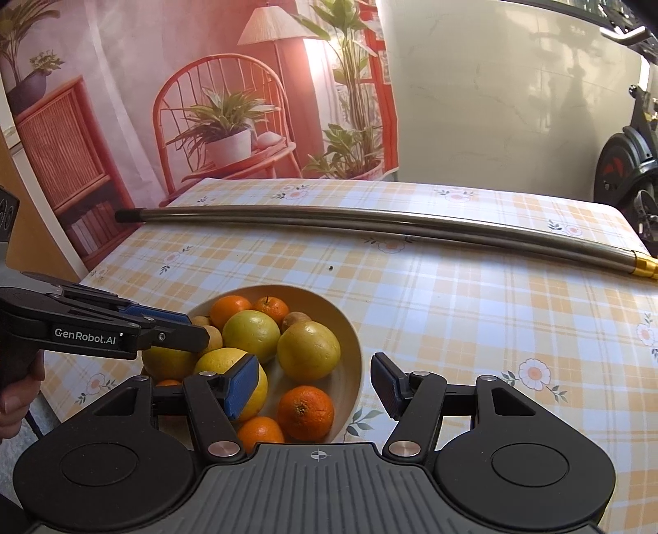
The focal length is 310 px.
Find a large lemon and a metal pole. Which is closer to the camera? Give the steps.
Large lemon: pixel (309, 349), depth ≈ 21.3 cm
Metal pole: pixel (437, 226), depth ≈ 33.4 cm
Depths: 21.3 < 33.4
Closer: large lemon
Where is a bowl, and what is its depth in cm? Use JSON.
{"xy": [344, 384], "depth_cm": 22.2}
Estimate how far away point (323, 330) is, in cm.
22.4
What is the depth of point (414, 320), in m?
0.27
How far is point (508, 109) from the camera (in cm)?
95.8
